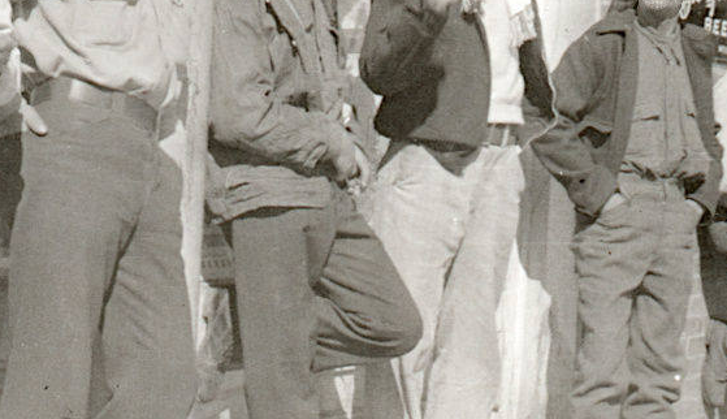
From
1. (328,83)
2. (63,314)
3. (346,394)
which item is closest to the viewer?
(63,314)

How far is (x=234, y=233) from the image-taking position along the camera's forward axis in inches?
168

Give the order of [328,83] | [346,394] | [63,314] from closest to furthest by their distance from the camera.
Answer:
1. [63,314]
2. [328,83]
3. [346,394]

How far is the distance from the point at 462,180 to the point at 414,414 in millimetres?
807

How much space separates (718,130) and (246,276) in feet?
7.08

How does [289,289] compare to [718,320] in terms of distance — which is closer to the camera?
[289,289]

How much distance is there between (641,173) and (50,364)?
7.78 feet

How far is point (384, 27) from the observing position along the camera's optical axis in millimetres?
4482

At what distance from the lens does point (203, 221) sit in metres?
4.49

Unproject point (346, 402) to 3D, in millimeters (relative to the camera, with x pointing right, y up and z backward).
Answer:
(-65, -740, -5375)

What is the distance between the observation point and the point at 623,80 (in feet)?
16.5

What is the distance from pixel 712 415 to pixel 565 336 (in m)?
0.74

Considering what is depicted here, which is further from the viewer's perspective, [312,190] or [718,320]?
[718,320]

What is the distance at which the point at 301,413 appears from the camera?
4.26m

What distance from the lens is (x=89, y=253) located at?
3.67 metres

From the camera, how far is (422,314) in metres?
4.71

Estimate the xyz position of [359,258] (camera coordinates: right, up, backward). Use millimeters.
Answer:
(-13, -154, -4431)

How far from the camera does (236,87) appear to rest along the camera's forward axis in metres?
4.13

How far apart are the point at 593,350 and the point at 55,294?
2.17m

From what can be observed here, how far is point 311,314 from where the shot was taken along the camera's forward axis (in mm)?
4313

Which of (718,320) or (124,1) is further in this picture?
(718,320)

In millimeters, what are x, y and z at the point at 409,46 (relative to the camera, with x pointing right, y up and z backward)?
(144, 517, -4444)

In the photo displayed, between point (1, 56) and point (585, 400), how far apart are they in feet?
8.59
